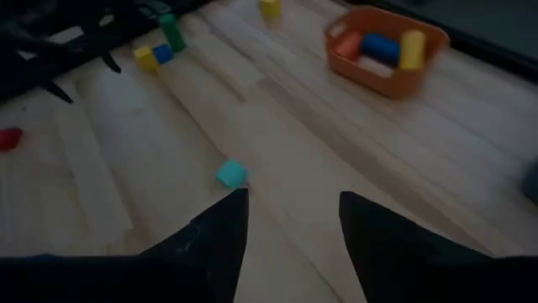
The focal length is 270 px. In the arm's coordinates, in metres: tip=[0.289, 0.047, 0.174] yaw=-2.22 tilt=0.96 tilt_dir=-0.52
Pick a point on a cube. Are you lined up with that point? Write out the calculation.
Cube: at (231, 173)
Spot straight below the gripper: (317, 281)
Gap right in the picture ≈ -0.093 m
Gap up in the picture ≈ 0.120 m
Picture right, in the arm's axes = (cos(yaw), sin(yaw)) = (cos(-2.22), sin(-2.22)) = (-0.605, -0.797)
Picture up, in the arm's axes = (-sin(yaw), cos(yaw)) = (0.797, -0.605)
Move = gap right × picture right + gap up × picture up = -0.093 × (-0.605, -0.797) + 0.120 × (0.797, -0.605) = (0.152, 0.002) m
Target = tip + move = (0.289, 0.047) + (0.152, 0.002) = (0.441, 0.049) m
Distance to move = √(0.152² + 0.002²) = 0.152 m
Lined up (within 0.02 m)? 0.152 ≥ 0.02, so no
